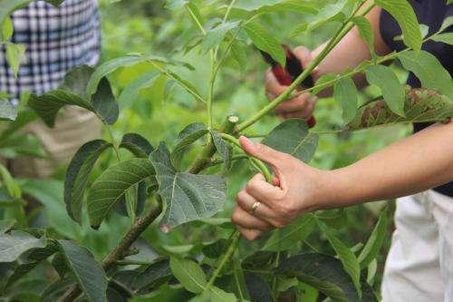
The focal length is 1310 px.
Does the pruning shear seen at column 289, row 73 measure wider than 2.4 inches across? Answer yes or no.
No
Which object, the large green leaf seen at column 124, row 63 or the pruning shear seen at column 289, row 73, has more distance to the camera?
Probably the pruning shear.
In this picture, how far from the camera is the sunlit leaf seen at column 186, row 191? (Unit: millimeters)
Around 1670 millimeters.
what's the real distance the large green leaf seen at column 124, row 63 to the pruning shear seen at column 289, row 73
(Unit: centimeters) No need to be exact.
Estimated: 39 centimeters.
